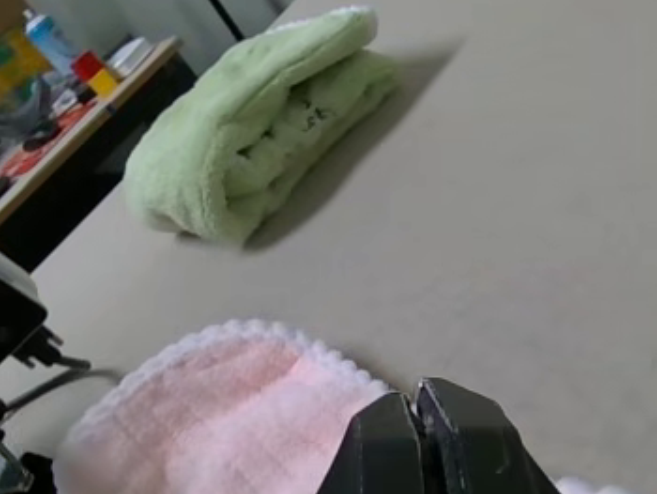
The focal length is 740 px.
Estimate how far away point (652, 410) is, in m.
0.192
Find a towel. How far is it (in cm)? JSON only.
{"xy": [226, 154], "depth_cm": 38.1}
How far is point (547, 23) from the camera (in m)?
0.380
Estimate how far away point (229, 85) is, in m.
0.425
